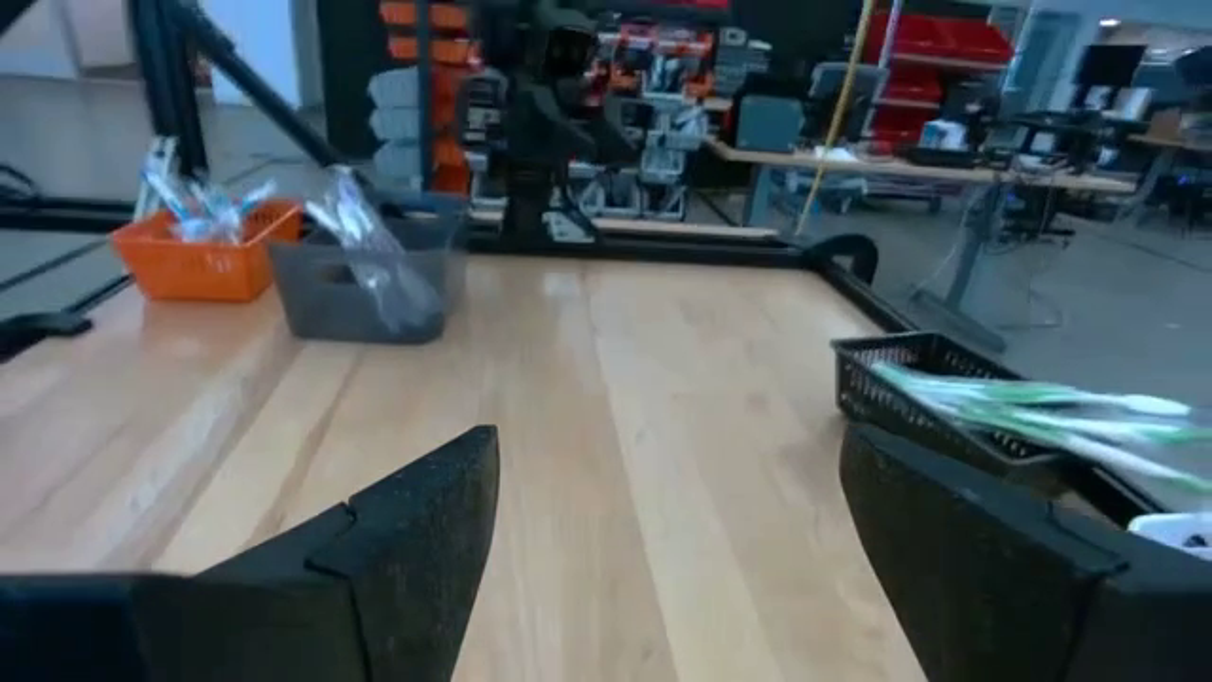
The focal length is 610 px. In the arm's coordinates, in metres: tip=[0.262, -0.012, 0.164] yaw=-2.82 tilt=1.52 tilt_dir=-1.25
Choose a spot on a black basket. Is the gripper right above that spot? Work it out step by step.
Black basket: at (923, 351)
Going straight down, the gripper lands: below the image
Gap right in the image ≈ 0.245 m
Gap up in the image ≈ 0.347 m
Image right, in the arm's axes = (cos(yaw), sin(yaw)) = (cos(-2.82), sin(-2.82)) = (-0.949, -0.316)
Image up, in the arm's axes = (-sin(yaw), cos(yaw)) = (0.316, -0.949)
Move = gap right · image right + gap up · image up = 0.245 · (-0.949, -0.316) + 0.347 · (0.316, -0.949) = (-0.123, -0.407) m
Goal = tip + move = (0.262, -0.012) + (-0.123, -0.407) = (0.139, -0.419) m
Distance to move = √((-0.123)² + (-0.407)²) = 0.425 m
Lined up (within 0.02 m)? 0.425 ≥ 0.02, so no
